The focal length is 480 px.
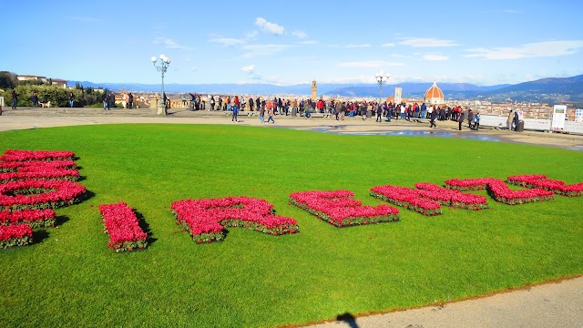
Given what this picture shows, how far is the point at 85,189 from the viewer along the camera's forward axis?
35.9 ft

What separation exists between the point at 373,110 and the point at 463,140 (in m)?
23.5

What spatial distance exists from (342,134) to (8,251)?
22373 millimetres

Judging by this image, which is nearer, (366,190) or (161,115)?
(366,190)

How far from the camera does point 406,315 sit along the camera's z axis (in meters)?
6.36

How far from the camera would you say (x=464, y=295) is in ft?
22.9

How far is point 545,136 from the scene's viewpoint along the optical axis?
113ft

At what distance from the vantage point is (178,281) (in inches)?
270

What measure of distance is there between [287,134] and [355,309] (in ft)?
66.4

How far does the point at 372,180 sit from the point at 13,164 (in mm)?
9842

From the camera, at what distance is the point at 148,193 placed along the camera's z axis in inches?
450

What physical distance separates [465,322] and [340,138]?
19.7 m

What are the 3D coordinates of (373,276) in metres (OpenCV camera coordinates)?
(1.26, 1.71, 7.37)

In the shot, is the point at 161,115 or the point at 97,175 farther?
the point at 161,115

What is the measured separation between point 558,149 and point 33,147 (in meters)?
24.0

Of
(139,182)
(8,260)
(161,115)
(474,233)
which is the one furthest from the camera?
(161,115)

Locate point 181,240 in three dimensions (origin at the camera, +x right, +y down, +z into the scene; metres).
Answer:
(-1.92, 1.34, 8.45)

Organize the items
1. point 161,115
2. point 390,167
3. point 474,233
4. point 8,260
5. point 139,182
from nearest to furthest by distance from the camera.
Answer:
point 8,260, point 474,233, point 139,182, point 390,167, point 161,115

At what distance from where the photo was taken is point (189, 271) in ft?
23.6

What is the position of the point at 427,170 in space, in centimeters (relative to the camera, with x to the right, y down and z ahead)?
(457, 23, 1623)

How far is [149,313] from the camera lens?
5977 mm

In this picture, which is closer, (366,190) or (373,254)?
(373,254)

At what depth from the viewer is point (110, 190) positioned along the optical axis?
11.4m
